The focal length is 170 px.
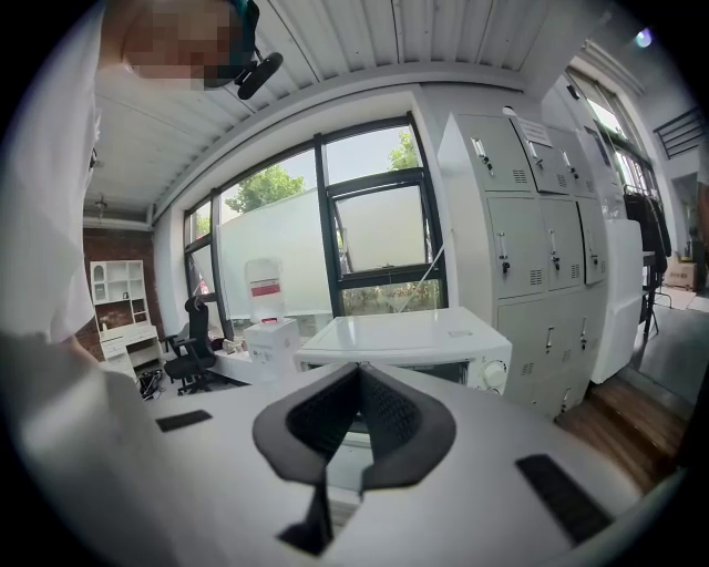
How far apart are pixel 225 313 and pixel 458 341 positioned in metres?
2.598

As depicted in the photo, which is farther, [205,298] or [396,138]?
[205,298]

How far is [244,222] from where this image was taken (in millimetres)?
1773

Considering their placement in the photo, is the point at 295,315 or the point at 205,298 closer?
the point at 295,315

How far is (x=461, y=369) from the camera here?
0.263 meters

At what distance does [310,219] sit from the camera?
5.143 feet

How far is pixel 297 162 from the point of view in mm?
1554

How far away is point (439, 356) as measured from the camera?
253 mm

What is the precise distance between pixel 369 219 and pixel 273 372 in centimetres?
149.6

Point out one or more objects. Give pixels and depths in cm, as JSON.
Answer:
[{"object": "oven", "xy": [404, 331], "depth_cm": 37.0}]

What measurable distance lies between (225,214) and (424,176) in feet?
8.057

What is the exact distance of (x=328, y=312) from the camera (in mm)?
1633

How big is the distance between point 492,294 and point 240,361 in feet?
7.160

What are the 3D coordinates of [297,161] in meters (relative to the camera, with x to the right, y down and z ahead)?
(-0.669, -1.327, 1.554)

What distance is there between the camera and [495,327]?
22.70 inches

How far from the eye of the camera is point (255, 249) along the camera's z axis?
1764mm

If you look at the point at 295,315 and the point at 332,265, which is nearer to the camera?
the point at 332,265

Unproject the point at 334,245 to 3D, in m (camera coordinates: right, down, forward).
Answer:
(-0.214, -0.322, 1.449)
